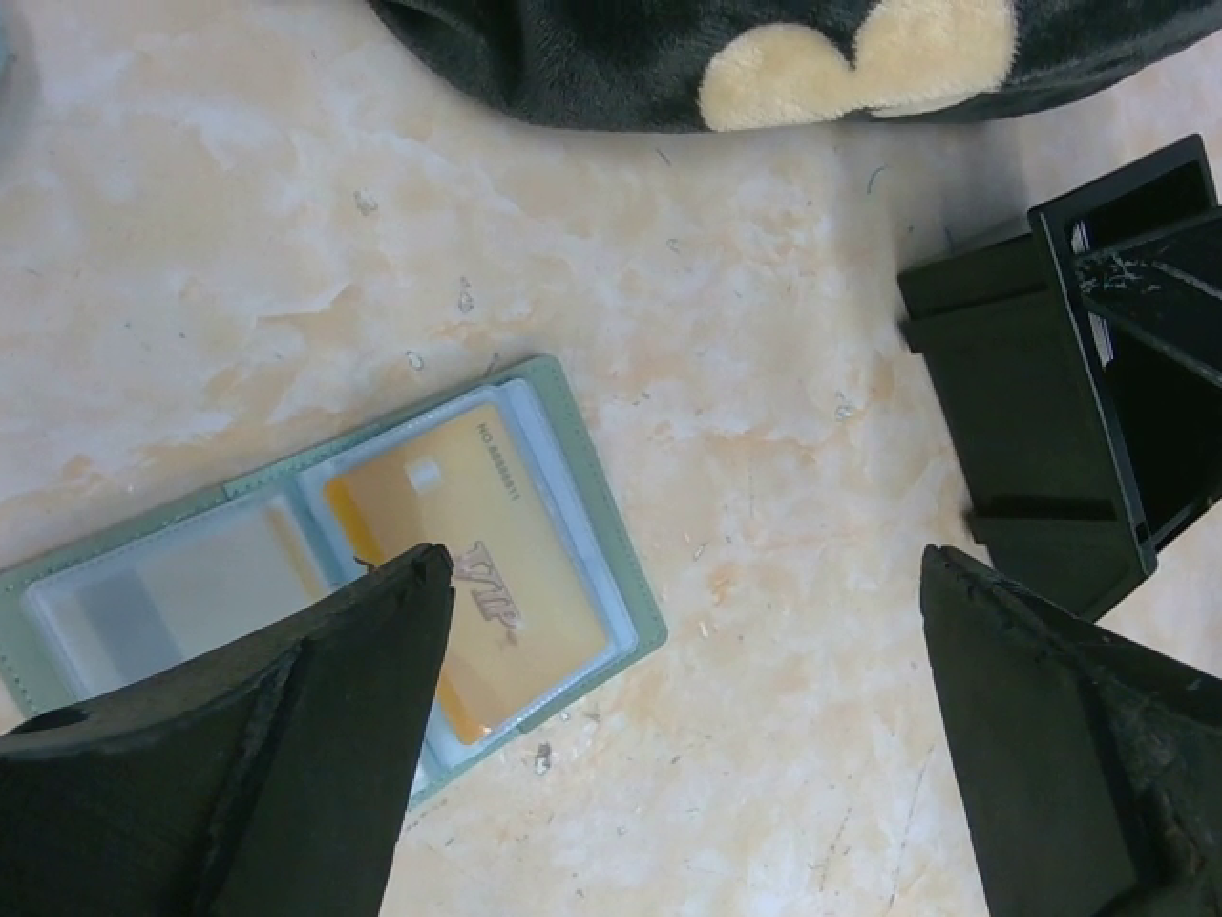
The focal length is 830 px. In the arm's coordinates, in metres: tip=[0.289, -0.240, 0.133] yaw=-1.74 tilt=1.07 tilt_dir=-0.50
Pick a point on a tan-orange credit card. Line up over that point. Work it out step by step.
Tan-orange credit card: pixel (442, 491)
Where the gripper would land: (496, 560)
Error right in the image ≈ -0.017 m
Error up in the image ≈ 0.019 m
Image right, in the arm's axes = (cos(yaw), sin(yaw)) = (cos(-1.74), sin(-1.74)) = (-0.168, -0.986)
Image up, in the arm's axes = (-sin(yaw), cos(yaw)) = (0.986, -0.168)
Move = error right × image right + error up × image up = -0.017 × (-0.168, -0.986) + 0.019 × (0.986, -0.168) = (0.022, 0.014) m
New position = tip + move = (0.289, -0.240) + (0.022, 0.014) = (0.311, -0.226) m
Length of the move = √(0.022² + 0.014²) = 0.026 m
Lined up before moving (within 0.02 m)? 0.026 ≥ 0.02, so no
